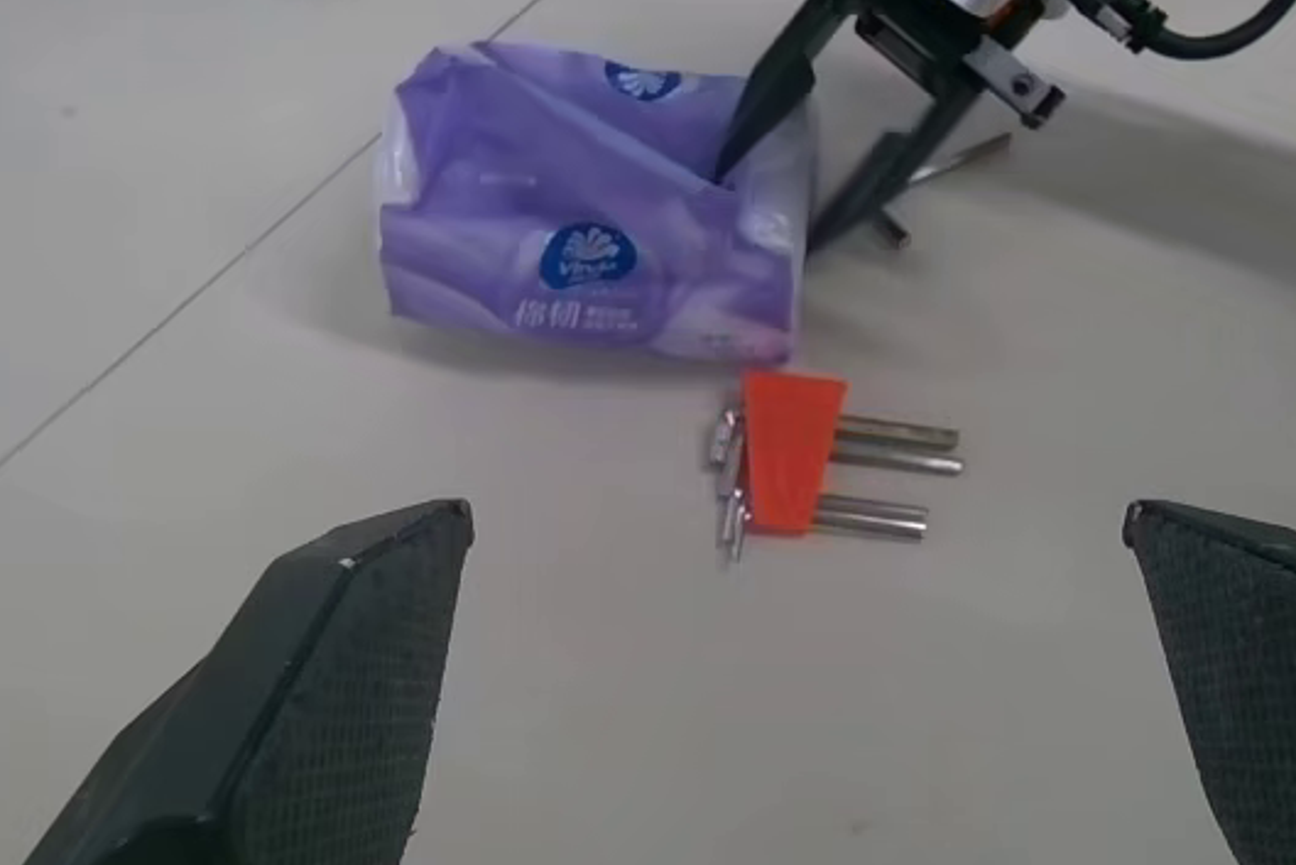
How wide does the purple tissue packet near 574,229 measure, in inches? Roughly 4.7 inches.
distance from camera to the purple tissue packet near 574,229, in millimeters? Roughly 266 millimeters.
